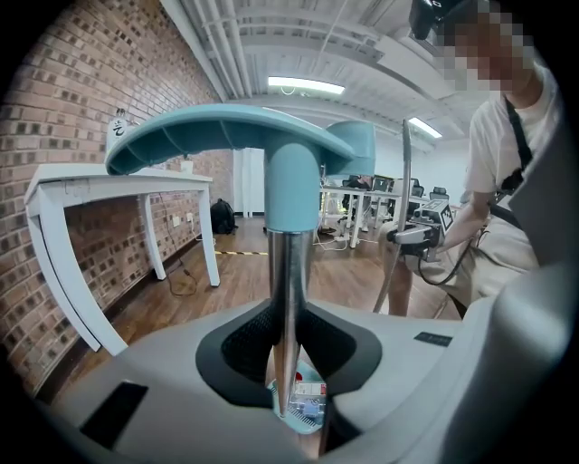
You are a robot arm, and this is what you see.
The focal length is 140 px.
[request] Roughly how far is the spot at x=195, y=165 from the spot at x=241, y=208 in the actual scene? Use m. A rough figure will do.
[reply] 2.2 meters
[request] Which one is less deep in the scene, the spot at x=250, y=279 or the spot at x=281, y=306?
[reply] the spot at x=281, y=306
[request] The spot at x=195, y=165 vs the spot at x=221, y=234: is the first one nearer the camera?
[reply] yes
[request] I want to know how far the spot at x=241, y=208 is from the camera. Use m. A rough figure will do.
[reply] 3.7 meters
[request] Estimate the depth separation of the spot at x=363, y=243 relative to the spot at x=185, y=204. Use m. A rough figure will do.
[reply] 0.6 meters
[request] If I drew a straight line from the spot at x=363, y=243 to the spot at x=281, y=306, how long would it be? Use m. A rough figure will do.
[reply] 2.2 meters
